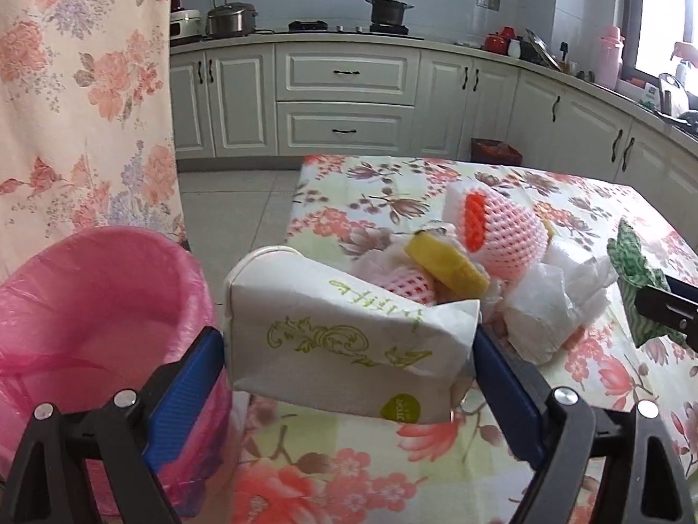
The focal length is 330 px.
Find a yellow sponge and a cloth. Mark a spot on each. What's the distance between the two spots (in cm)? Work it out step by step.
Yellow sponge: at (431, 253), depth ≈ 23.5 cm
Cloth: at (401, 503), depth ≈ 16.2 cm
Difference across the image ≈ 16.4 cm
Depth difference = 23.5 − 16.2 = 7.3 cm
Distance = √(difference across the image² + depth difference²) = √(16.4² + 7.3²) = 18.0 cm
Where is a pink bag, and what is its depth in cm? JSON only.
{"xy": [114, 303], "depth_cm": 29.4}
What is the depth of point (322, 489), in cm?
17.0
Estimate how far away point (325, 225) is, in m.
0.397
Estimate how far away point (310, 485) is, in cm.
17.2
